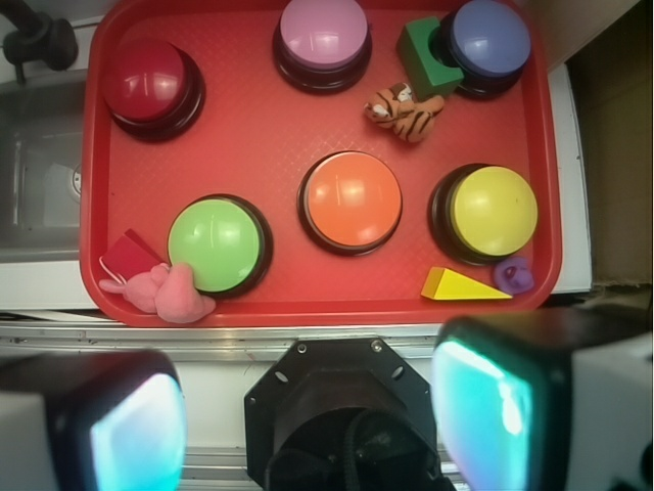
Measured from the camera, the green block at (428, 59) is 10.5 inches away.
The orange button at (351, 199) is approximately 3.2 inches in width.
The red tray at (257, 133) has a depth from the camera of 11.7 inches.
Measured point to point, the red tray at (257, 133) and the green block at (428, 59) are 6.1 inches apart.
